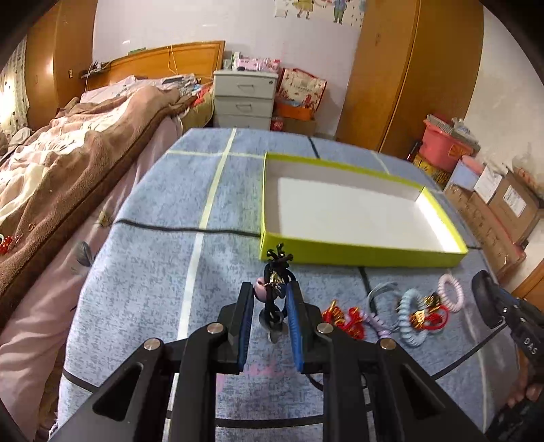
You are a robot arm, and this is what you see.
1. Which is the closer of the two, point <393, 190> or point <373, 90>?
point <393, 190>
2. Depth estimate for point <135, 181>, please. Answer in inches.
~18.3 in
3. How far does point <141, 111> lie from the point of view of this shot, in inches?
~21.6 in
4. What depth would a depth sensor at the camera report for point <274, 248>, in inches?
~6.6 in
